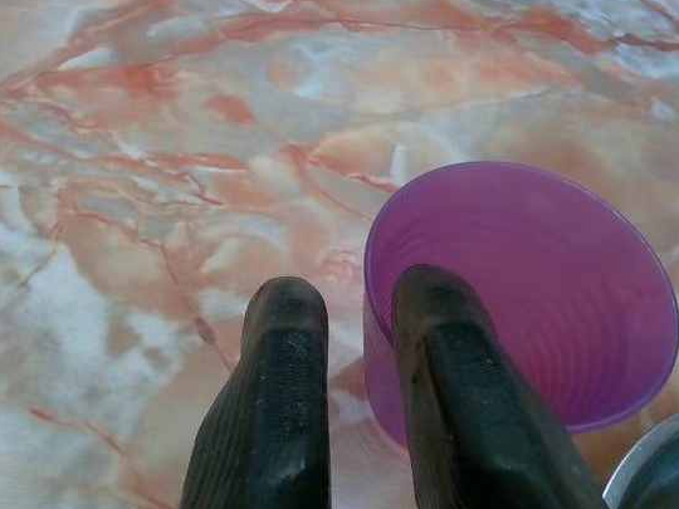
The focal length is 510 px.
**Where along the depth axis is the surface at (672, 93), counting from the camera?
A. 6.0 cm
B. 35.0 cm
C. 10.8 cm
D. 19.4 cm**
B

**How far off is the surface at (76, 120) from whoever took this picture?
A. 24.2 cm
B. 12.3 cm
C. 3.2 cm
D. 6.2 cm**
A

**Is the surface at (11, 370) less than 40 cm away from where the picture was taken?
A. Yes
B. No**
A

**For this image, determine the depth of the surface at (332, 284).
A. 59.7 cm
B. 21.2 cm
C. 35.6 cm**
B

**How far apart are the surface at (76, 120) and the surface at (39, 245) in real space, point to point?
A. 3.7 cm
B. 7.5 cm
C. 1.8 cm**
B

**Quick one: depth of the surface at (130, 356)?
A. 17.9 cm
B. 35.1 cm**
A

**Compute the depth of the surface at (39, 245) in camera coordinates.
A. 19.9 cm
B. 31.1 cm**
A

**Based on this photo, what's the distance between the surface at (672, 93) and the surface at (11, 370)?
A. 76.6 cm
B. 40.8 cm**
B

